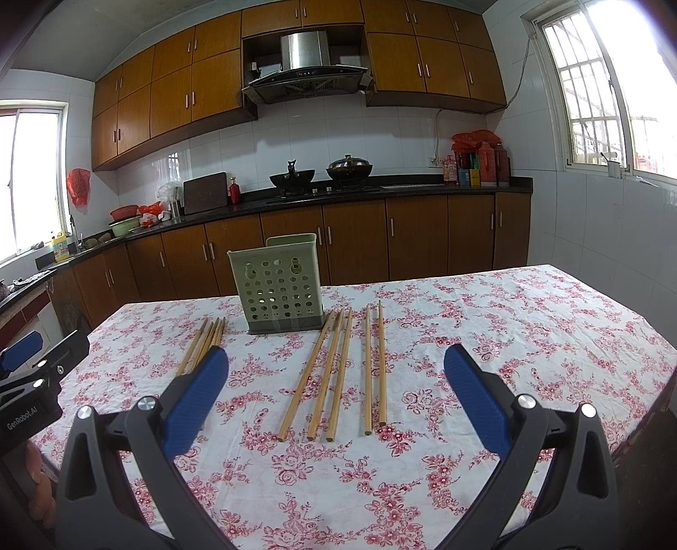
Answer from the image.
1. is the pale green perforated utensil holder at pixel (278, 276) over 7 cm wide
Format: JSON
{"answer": true}
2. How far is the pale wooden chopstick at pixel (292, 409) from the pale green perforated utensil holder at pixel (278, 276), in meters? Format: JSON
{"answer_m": 0.19}
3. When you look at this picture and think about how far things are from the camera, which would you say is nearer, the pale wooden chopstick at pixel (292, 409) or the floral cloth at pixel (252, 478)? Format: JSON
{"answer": "floral cloth"}
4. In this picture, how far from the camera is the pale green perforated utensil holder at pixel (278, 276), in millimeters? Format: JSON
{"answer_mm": 361}
